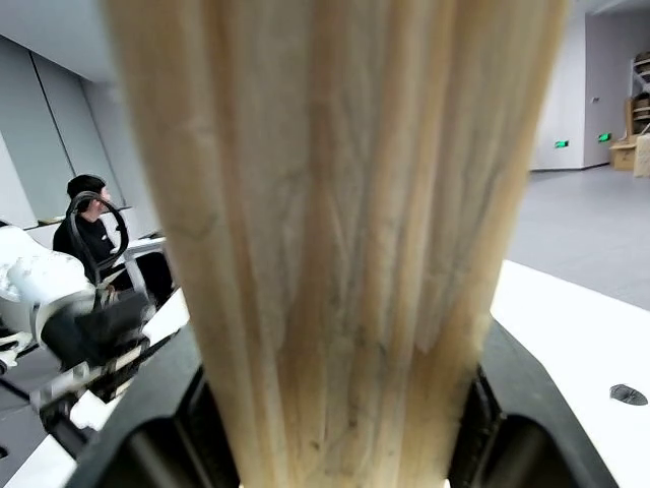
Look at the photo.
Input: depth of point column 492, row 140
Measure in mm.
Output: 42 mm
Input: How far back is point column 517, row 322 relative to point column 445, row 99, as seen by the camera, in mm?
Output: 354 mm
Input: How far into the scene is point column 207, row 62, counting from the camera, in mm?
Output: 36 mm
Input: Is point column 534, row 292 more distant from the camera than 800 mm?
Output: no
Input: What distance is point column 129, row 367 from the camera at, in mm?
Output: 252 mm
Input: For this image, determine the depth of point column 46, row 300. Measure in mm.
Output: 242 mm
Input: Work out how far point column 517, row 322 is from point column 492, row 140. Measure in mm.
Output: 421 mm
